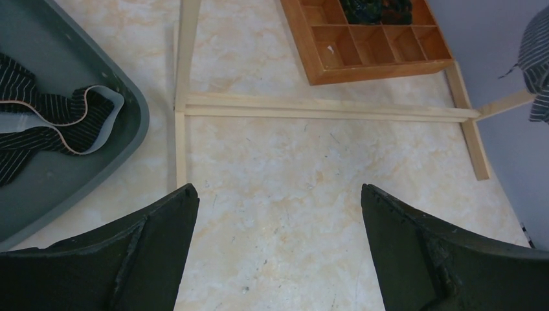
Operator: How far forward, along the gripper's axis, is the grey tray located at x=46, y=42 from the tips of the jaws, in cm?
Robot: 25.6 centimetres
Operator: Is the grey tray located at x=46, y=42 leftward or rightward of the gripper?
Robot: Left
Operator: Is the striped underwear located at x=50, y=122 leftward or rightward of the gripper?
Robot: Left
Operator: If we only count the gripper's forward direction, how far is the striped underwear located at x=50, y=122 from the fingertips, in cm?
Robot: 13.4 centimetres
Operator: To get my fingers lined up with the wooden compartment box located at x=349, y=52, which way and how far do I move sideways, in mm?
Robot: Right: 129 millimetres
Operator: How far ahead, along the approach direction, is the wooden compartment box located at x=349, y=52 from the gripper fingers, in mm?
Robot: 392 millimetres
